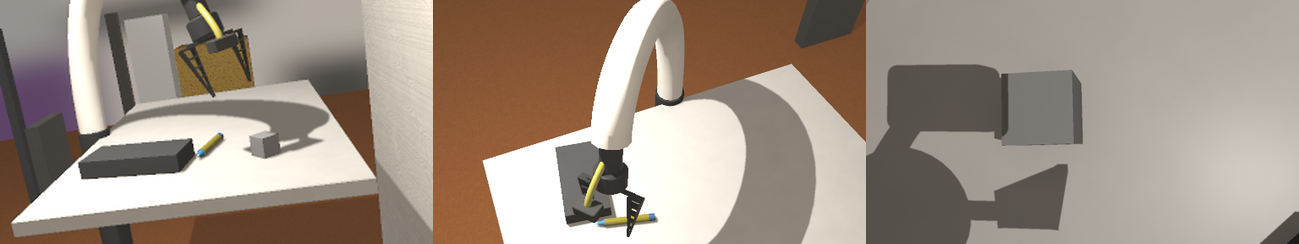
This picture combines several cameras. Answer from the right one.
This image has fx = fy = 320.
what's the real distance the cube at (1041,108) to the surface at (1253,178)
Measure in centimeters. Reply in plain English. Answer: About 14.3 centimeters.
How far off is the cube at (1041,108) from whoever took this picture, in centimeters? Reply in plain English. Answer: Around 18.7 centimeters.
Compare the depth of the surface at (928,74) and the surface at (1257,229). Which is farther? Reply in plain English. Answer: It would be the surface at (928,74).
